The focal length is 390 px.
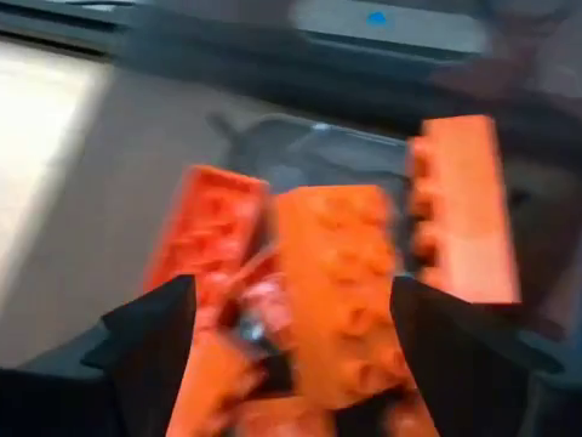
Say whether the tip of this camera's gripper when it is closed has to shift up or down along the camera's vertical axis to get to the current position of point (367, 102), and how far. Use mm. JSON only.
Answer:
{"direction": "up", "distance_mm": 68}

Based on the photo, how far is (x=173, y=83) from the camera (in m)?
0.201

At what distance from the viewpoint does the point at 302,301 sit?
0.127m

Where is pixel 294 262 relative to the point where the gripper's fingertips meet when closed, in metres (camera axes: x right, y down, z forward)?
(-0.002, -0.004, 0.021)

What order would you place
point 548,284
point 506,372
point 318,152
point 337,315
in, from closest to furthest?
1. point 506,372
2. point 337,315
3. point 548,284
4. point 318,152

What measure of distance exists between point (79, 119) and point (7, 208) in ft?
0.197

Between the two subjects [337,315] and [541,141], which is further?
[541,141]

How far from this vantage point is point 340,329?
0.385ft

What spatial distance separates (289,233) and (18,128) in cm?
17.9

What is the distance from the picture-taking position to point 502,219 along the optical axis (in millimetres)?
132

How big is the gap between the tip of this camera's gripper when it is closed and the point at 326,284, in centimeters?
1.5

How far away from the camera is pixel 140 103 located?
0.660 feet

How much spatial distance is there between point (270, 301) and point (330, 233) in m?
0.034

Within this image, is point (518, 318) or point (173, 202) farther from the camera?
point (173, 202)

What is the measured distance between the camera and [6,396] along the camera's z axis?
0.033 meters

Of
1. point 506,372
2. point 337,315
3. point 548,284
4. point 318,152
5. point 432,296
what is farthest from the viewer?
point 318,152

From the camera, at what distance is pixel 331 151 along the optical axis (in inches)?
6.96

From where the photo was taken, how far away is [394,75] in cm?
16.9

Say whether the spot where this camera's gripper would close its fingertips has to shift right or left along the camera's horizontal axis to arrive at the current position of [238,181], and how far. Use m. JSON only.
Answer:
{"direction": "left", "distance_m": 0.024}

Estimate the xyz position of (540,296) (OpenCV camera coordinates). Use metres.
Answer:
(0.085, 0.027, 0.139)

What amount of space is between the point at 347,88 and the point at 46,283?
0.550 ft

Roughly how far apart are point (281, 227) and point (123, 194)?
9.6 cm

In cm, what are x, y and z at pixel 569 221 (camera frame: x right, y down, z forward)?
(9.9, 0.1, 14.6)

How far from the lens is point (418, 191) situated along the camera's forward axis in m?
0.143

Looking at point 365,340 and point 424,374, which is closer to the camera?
point 424,374

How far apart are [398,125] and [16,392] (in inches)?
6.46

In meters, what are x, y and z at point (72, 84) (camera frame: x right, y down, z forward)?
(-0.123, -0.076, 0.211)
